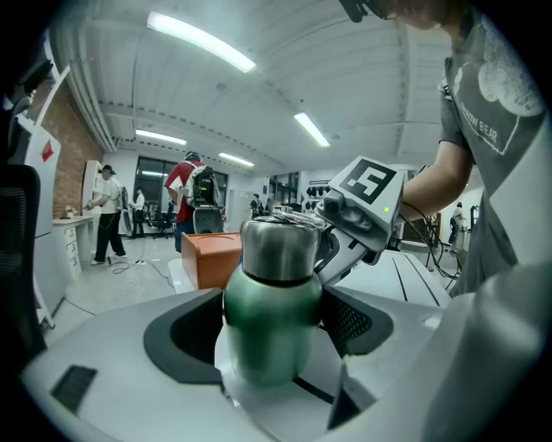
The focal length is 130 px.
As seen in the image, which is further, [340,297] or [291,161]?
[291,161]

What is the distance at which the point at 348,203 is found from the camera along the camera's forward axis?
5.60 inches

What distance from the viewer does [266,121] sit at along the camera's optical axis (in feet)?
7.889

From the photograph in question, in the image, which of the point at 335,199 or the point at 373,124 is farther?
the point at 373,124

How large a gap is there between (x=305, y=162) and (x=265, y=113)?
2.589m

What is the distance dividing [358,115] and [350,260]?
296.5 centimetres

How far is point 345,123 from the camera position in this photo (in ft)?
6.905

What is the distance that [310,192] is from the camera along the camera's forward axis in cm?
371.5

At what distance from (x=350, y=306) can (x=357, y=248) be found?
7.6 centimetres

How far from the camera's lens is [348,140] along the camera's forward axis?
265.5 cm

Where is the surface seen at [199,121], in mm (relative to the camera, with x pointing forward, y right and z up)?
(2270, -1707, 2272)

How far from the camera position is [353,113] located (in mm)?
1761

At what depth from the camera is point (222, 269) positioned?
0.702 feet

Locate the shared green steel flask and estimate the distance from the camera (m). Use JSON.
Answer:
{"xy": [272, 301], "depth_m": 0.078}

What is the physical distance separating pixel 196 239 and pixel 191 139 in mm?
4186

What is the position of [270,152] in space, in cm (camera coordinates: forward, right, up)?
(389.1, -16.5, 222.9)

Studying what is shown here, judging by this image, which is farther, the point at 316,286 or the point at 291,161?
the point at 291,161

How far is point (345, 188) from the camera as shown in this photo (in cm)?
14.3
